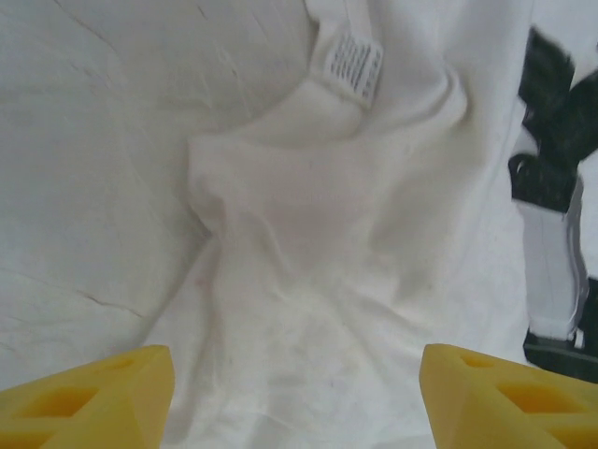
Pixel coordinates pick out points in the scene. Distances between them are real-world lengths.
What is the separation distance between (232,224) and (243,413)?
7.8 cm

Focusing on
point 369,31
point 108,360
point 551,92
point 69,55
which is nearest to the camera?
point 108,360

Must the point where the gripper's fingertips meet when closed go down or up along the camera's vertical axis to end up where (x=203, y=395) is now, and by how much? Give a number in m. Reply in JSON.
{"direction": "down", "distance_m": 0.033}

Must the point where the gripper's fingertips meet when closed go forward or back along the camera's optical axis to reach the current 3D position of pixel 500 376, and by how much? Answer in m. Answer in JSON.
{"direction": "back", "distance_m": 0.021}

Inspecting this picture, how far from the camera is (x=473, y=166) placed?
177mm

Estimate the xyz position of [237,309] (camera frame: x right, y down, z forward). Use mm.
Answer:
(-23, 34, 151)

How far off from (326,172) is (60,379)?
12.0 cm

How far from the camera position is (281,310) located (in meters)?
0.156

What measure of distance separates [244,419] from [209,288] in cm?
5.6

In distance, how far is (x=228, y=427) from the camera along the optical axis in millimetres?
149

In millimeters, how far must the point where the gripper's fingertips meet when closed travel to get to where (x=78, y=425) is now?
49

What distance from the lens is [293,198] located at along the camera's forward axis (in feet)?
0.517

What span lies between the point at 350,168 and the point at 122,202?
96 millimetres

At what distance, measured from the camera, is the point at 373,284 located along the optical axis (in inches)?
6.52

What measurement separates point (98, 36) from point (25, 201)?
2.69 inches

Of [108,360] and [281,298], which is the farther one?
[281,298]

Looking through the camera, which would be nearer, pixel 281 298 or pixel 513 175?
pixel 281 298

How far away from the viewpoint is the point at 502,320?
182mm

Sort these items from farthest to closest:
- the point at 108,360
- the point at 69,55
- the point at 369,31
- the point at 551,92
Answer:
the point at 551,92 > the point at 369,31 > the point at 69,55 > the point at 108,360

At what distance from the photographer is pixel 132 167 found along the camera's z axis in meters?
0.143

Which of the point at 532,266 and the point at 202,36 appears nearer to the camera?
the point at 202,36

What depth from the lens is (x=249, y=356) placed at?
0.152 metres

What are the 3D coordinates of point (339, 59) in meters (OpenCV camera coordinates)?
(0.021, -0.074, 0.163)

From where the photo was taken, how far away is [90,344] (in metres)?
0.138

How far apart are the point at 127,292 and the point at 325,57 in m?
0.129

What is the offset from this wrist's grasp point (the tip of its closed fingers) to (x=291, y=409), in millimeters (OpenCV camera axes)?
(-2, 43, 63)

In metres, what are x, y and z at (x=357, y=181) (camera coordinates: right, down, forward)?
(0.028, -0.020, 0.164)
